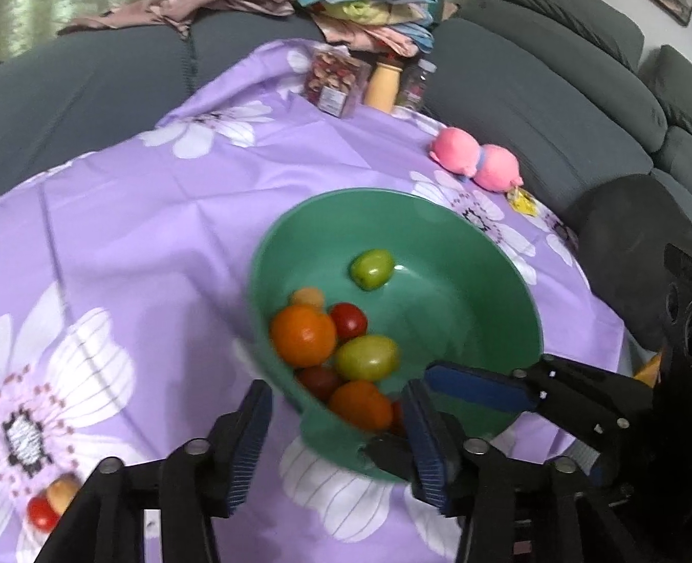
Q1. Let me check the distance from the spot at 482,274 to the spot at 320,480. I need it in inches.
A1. 8.1 in

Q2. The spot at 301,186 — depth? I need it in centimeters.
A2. 33.7 cm

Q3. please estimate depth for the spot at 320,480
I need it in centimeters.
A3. 15.1 cm

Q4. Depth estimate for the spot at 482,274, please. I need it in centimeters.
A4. 25.5 cm

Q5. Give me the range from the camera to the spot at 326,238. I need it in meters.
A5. 0.255 m

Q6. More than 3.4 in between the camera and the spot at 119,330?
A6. Yes

